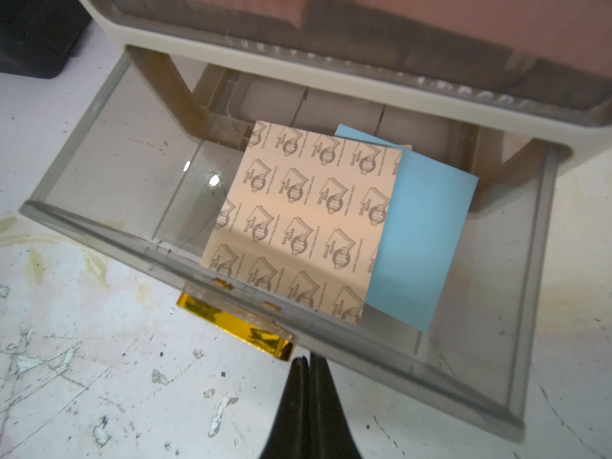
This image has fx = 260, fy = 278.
(1) Which is nearest the camera out of the table located at 60,357 and the peach sheet located at 298,214?
Solution: the peach sheet
(2) Which is farther away in this picture, point 196,20 or point 415,251?
Solution: point 415,251
(3) Find the depth of point 502,57. Use cm.
Solution: approximately 7.4 cm
(4) Is the light blue sticky note located at 425,239 less than 5 cm away from where the picture was taken? Answer yes or no.
Solution: no
(5) What's the range from the camera to point 312,364 (cm)?
Solution: approximately 9.1 cm
(6) what is distance between point 502,57 and the light blue sticky note located at 425,239
Use cm.
Solution: approximately 7.0 cm
